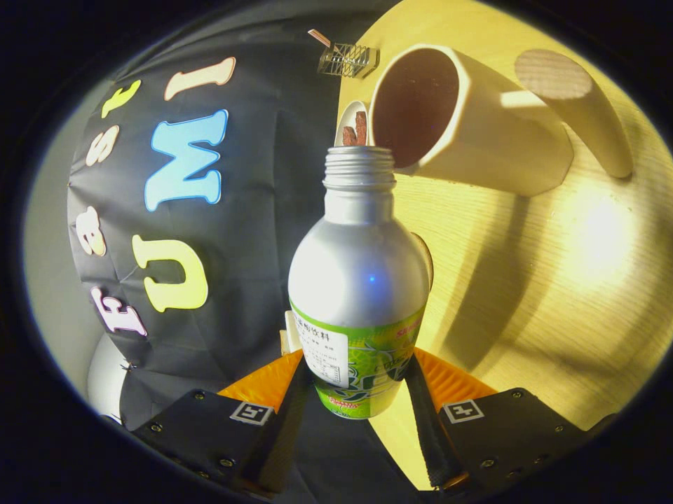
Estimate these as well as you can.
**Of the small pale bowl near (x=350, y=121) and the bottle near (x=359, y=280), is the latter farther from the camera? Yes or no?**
no

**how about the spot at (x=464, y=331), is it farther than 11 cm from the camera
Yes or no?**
yes

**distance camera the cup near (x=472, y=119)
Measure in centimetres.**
5.1 cm or so.

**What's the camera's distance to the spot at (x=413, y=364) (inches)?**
I'd estimate 4.5 in.

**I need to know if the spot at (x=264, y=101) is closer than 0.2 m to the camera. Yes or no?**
no

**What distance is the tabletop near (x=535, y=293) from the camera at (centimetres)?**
It's 11.9 cm away.

